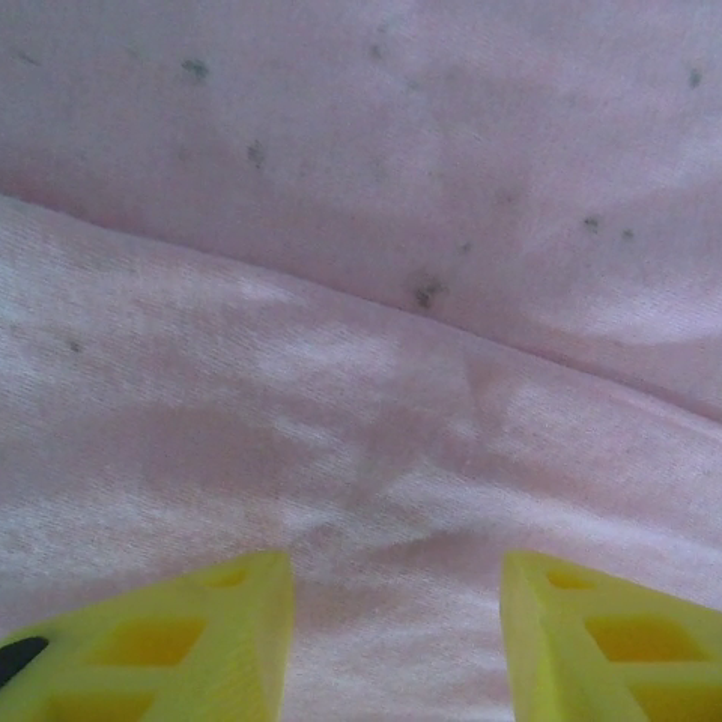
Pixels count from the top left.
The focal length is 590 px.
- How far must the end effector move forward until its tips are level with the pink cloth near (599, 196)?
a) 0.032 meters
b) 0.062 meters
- a
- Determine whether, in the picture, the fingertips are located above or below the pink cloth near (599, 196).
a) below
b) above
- a
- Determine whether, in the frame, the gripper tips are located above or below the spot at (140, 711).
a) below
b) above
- b
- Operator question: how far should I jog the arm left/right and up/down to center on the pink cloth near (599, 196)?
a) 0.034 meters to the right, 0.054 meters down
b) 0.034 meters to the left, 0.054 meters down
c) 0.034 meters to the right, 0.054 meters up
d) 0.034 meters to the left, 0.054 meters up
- c
